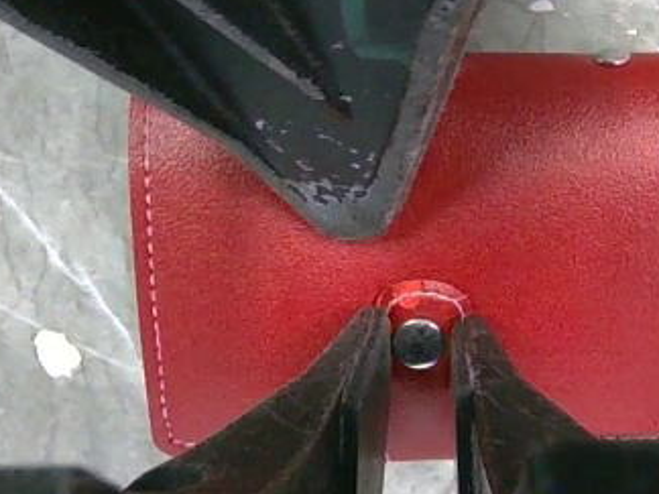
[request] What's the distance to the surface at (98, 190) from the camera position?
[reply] about 17.3 centimeters
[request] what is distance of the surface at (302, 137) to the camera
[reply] about 12.1 centimeters
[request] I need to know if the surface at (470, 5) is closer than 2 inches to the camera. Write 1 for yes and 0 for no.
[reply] 0
